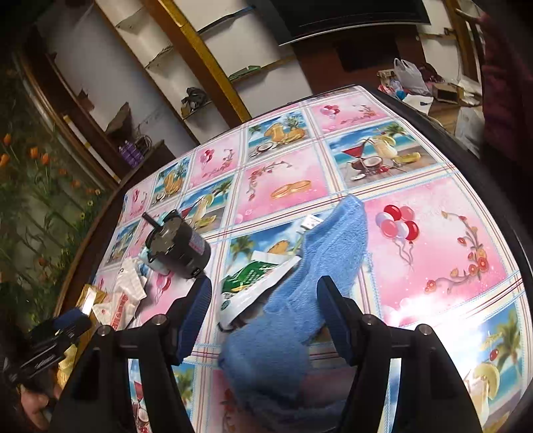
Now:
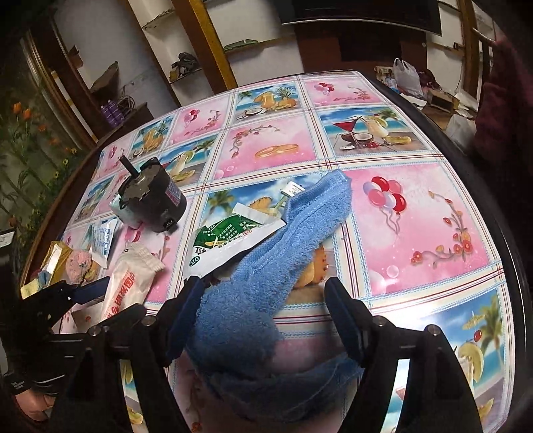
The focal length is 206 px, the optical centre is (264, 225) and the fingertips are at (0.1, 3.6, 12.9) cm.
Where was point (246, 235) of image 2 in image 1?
[267, 275]
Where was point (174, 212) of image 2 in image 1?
[199, 261]
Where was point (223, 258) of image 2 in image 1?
[250, 298]
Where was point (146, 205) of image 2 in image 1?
[172, 255]
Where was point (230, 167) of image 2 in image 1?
[248, 210]
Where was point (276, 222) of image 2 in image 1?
[293, 259]
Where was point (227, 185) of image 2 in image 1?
[247, 230]
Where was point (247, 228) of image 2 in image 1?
[267, 270]
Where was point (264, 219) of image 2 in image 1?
[281, 260]
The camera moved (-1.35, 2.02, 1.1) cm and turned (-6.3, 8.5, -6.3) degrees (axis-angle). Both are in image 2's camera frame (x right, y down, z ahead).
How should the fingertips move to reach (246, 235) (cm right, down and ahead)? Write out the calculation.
In image 1: (267, 275)
Lens distortion: too large to triangulate
Depth: about 14.4 cm
Right of the camera = (x - centre x) * depth / focal length = (246 - 264) * 14.4 / 206 = -1.3 cm
Down from the camera = (y - centre y) * depth / focal length = (235 - 225) * 14.4 / 206 = 0.7 cm
Offset = (right, down, depth) - fingertips = (-1.3, 0.7, 14.4) - (0.1, 3.6, 12.9) = (-1.4, -2.9, 1.5) cm
Between the fingers? no
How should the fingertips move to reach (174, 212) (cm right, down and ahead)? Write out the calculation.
In image 1: (199, 261)
Lens distortion: too large to triangulate
Depth: about 20.3 cm
Right of the camera: about -9.6 cm
Down from the camera: about -1.4 cm
Offset = (right, down, depth) - fingertips = (-9.6, -1.4, 20.3) - (0.1, 3.6, 12.9) = (-9.7, -5.0, 7.4) cm
Between the fingers? no
